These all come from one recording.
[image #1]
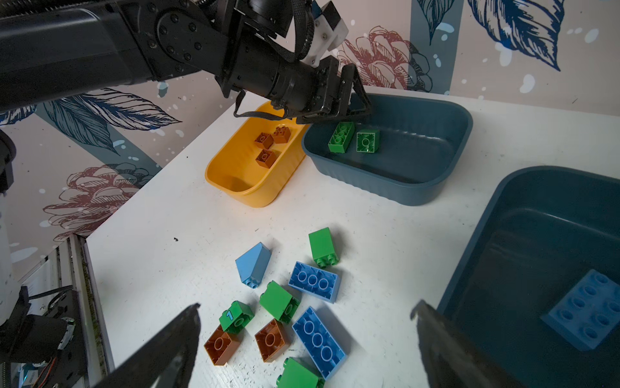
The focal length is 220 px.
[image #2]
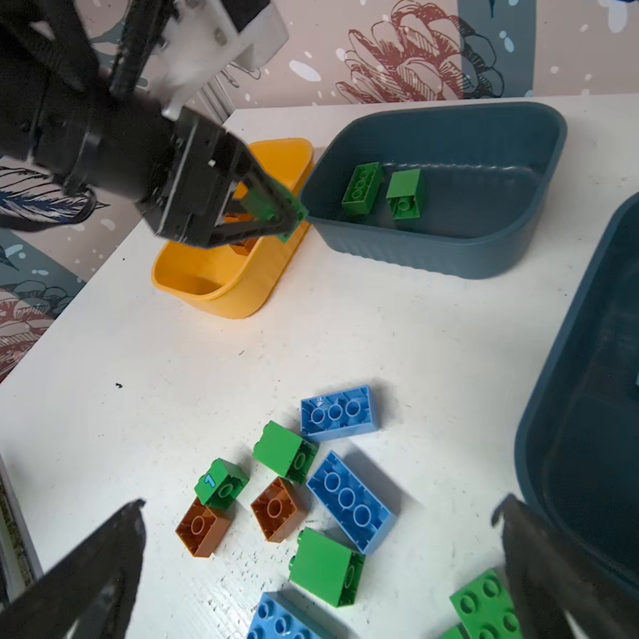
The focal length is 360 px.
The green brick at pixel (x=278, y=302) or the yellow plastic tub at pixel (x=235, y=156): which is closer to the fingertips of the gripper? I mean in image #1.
The green brick.

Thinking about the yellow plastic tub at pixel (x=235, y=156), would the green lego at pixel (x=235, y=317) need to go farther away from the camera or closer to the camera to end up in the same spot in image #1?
Farther.

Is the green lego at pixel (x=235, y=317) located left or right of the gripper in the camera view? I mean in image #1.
Left.

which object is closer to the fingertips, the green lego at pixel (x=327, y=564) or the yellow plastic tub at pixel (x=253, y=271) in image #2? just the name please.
The green lego.

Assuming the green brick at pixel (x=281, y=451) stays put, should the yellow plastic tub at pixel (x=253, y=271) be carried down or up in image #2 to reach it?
Down.

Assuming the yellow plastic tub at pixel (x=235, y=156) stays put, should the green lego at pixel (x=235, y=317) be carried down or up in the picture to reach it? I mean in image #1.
Up.

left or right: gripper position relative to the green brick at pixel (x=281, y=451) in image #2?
Right.

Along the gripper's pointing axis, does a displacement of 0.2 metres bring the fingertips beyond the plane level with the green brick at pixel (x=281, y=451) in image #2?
Yes.

